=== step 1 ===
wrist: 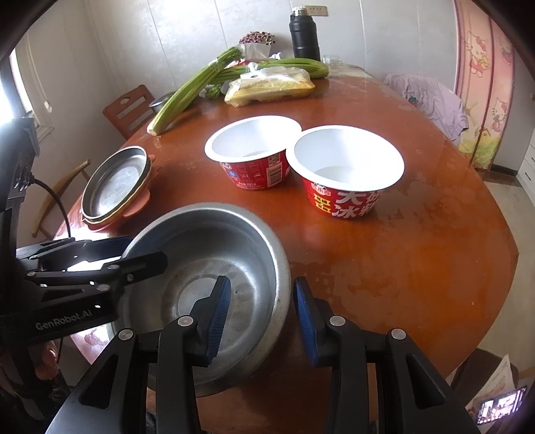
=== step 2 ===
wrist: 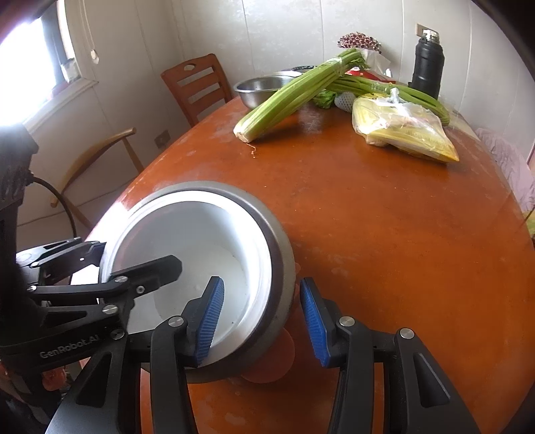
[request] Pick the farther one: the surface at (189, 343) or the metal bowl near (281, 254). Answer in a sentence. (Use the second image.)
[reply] In terms of distance to the camera, between the surface at (189, 343) and the metal bowl near (281, 254) the larger belongs to the metal bowl near (281, 254).
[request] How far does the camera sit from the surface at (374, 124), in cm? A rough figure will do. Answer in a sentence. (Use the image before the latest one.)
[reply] The image puts the surface at (374, 124) at a depth of 30cm.
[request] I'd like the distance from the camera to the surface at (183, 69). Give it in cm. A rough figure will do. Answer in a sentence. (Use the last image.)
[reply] The z-distance from the camera to the surface at (183, 69) is 76cm.
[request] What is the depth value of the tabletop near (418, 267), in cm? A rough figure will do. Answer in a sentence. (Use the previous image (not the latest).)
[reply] The tabletop near (418, 267) appears at a camera distance of 14cm.
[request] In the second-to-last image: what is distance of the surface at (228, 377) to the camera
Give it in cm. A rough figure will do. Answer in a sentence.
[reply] The distance from the camera to the surface at (228, 377) is 8cm.
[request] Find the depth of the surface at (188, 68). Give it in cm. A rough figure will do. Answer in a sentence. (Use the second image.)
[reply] Along the camera's viewing axis, the surface at (188, 68) is 81cm out.
